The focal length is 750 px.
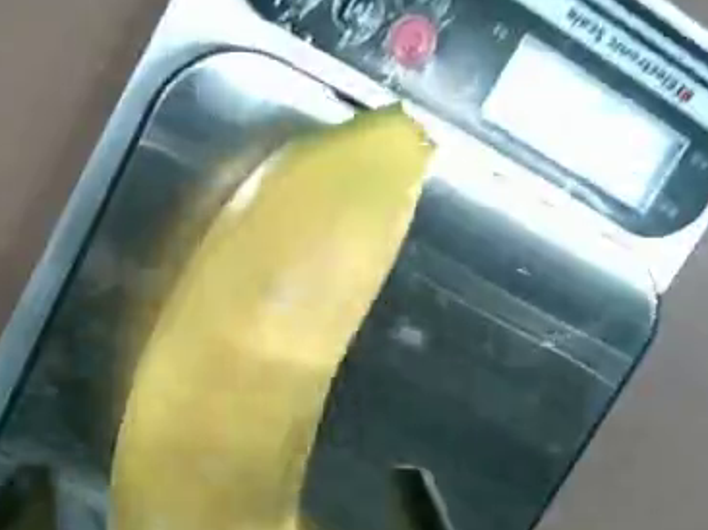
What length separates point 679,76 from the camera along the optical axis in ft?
0.653

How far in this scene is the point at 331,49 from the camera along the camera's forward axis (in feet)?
0.566

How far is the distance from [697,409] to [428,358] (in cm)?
10.9

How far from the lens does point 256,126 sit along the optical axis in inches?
6.63

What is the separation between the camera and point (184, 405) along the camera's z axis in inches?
5.66

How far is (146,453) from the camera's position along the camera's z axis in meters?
0.147

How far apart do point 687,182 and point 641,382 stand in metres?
0.069

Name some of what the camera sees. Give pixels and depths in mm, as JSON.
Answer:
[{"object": "scale", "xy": [225, 144], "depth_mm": 169}]

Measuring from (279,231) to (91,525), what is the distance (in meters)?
0.100

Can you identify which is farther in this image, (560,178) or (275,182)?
(560,178)

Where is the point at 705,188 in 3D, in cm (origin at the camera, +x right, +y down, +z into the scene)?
(9.2, -2.0, 21.0)

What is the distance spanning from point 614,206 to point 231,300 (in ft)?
0.363

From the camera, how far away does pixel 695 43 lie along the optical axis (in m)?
0.200

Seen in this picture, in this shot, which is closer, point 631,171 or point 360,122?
point 360,122

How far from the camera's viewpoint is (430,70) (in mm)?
179

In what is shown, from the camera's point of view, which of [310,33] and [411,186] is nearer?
[411,186]

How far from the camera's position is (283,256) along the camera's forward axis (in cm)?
14.1

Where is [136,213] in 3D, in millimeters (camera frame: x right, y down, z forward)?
(-50, -12, 168)
